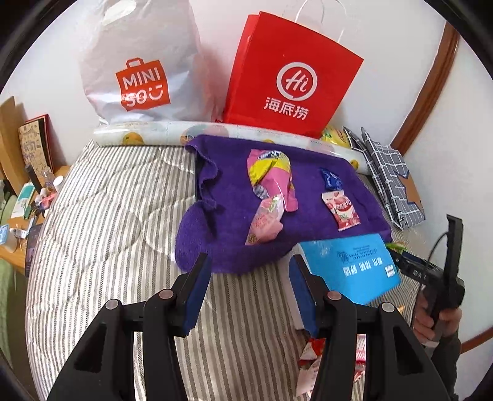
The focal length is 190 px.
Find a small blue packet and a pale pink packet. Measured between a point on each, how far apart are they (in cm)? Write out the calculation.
Small blue packet: at (332, 181), depth ≈ 34.5 cm
Pale pink packet: at (266, 226), depth ≈ 19.9 cm
Difference across the image ≈ 16.2 cm
Depth difference = 34.5 - 19.9 = 14.6 cm
Total distance = sqrt(difference across the image^2 + depth difference^2) = sqrt(16.2^2 + 14.6^2) = 21.8 cm
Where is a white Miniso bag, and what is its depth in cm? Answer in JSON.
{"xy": [142, 67], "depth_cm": 19.5}
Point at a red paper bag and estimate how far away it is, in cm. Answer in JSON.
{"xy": [291, 77], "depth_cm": 29.2}
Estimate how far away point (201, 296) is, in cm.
8.9
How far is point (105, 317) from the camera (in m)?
0.05
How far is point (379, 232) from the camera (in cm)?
27.2
